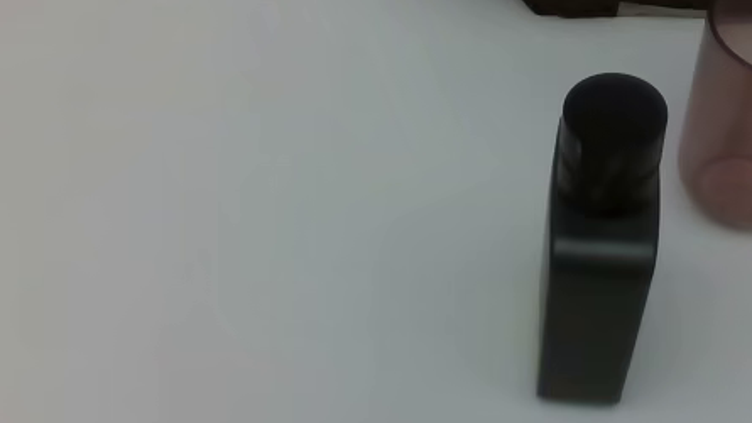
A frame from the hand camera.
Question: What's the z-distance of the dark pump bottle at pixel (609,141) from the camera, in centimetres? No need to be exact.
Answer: ~30 cm.

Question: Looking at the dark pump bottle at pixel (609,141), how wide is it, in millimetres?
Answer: ~34 mm.

